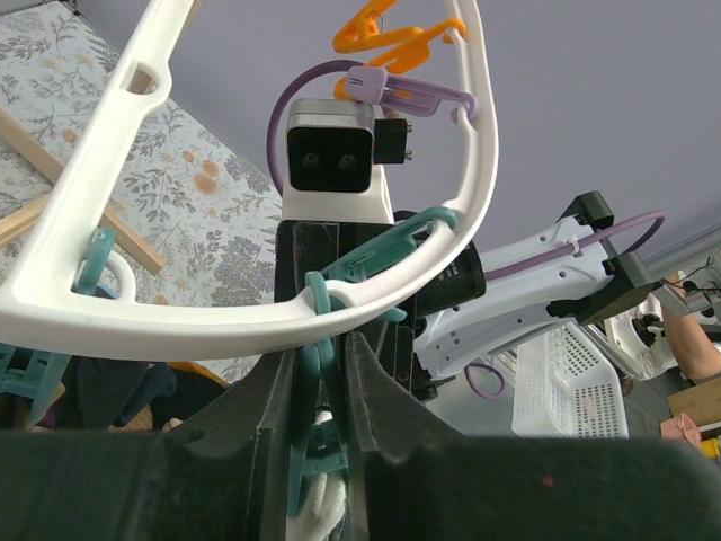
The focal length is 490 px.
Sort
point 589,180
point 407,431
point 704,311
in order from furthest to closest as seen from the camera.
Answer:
point 704,311 → point 589,180 → point 407,431

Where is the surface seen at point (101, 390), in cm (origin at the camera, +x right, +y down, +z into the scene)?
(-18.8, 8.7, 33.8)

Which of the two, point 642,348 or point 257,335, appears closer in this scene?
point 257,335

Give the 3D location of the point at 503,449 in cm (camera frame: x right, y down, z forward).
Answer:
(1.0, 1.2, 3.4)

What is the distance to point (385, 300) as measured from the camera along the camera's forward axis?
0.130m

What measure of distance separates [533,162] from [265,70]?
0.457m

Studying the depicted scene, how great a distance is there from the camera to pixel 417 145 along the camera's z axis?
0.811 m

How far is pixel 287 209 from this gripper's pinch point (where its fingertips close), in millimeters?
118

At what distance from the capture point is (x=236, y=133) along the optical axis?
84.6 centimetres

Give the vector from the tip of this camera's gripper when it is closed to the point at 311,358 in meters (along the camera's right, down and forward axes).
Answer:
(-0.001, 0.002, -0.027)

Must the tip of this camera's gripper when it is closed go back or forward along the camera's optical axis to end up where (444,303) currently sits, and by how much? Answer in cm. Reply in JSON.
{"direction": "forward", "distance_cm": 17.8}

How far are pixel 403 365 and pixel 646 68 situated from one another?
2.087 feet

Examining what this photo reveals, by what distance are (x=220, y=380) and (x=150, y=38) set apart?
1.319 ft

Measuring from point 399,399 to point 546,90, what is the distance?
729 millimetres

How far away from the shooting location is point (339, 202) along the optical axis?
0.827 feet

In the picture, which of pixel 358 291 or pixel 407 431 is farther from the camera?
pixel 358 291

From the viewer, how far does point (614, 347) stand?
135.5 centimetres

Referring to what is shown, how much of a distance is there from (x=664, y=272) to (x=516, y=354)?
1.267 feet

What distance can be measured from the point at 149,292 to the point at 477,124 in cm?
50.1

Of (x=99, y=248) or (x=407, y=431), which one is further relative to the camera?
(x=99, y=248)

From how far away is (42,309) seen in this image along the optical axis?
85 mm

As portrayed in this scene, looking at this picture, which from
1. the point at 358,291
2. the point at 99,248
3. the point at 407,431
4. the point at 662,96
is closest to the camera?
the point at 407,431

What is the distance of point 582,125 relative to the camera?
729 mm

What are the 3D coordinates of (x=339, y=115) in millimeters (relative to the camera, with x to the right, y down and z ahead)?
(-10, -74, 231)

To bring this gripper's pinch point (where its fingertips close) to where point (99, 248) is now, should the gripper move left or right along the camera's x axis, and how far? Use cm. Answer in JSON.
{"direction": "left", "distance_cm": 4.2}

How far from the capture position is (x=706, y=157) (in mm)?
718

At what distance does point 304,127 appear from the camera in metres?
0.226
